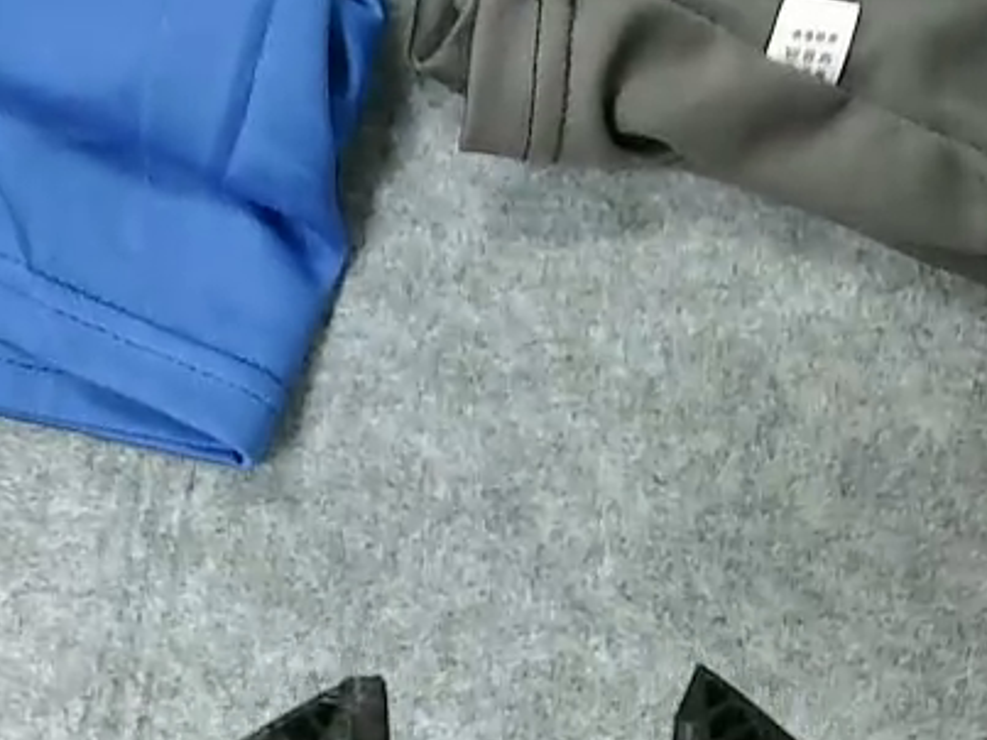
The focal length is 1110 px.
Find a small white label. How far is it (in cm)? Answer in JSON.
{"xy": [809, 30], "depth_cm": 22.9}
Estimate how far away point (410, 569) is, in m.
0.237
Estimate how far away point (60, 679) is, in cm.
24.2
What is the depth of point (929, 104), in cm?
22.8
